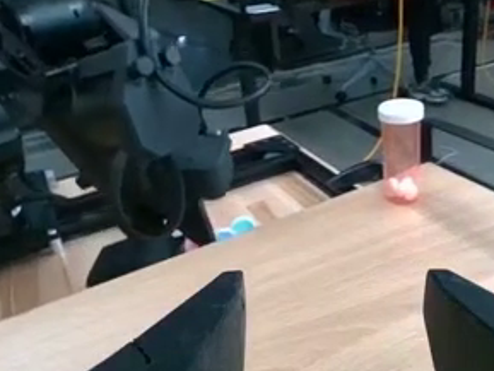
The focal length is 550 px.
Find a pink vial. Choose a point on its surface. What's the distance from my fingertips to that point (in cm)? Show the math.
Where the fingertips would meet: pixel (345, 289), depth ≈ 10.9 cm
Pink vial: pixel (404, 110), depth ≈ 32.9 cm
Forward = object depth - fingertip depth = 32.9 - 10.9 = 22.0 cm
Right of the fingertips ≈ 5.6 cm
Down from the fingertips ≈ -6.9 cm
Straight-line distance = √(forward² + right² + down²) = √(22.0² + 5.6² + (-6.9)²) = 23.7 cm
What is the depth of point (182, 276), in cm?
30.4
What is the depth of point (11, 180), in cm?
60.3
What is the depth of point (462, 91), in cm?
321.6
